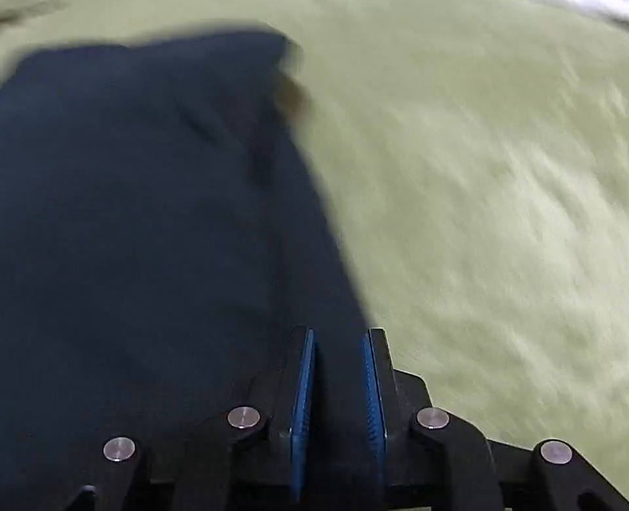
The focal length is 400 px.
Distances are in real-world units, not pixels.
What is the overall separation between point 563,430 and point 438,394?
55mm

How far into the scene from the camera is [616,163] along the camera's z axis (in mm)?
195

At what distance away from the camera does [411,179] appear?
193 millimetres

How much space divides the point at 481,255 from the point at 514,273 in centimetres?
1.7

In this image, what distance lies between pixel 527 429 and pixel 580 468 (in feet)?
0.256

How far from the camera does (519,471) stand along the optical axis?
0.064 m

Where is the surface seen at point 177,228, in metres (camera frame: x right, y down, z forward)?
(-0.049, -0.009, 0.140)

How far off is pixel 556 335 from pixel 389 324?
0.072 meters

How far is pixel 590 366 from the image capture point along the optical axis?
135 millimetres

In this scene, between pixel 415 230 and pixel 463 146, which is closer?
pixel 415 230

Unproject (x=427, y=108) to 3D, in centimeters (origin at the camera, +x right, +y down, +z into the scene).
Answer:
(6.8, -8.9, 22.7)

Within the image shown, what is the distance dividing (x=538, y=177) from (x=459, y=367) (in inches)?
4.65

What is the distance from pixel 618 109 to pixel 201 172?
298 mm

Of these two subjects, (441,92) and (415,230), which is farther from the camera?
(441,92)

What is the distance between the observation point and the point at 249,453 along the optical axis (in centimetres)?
7.3

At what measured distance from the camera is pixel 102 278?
0.126m

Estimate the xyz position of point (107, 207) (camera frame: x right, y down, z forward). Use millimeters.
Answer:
(-81, -18, 142)

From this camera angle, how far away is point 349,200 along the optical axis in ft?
0.616

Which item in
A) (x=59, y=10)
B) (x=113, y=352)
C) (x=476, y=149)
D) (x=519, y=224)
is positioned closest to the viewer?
(x=113, y=352)

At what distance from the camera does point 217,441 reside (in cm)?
7.2

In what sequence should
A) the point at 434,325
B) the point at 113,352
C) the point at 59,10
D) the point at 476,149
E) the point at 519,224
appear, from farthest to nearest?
the point at 59,10 > the point at 476,149 > the point at 519,224 > the point at 434,325 > the point at 113,352

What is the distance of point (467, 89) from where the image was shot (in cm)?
23.8

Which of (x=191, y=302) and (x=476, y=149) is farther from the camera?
(x=476, y=149)
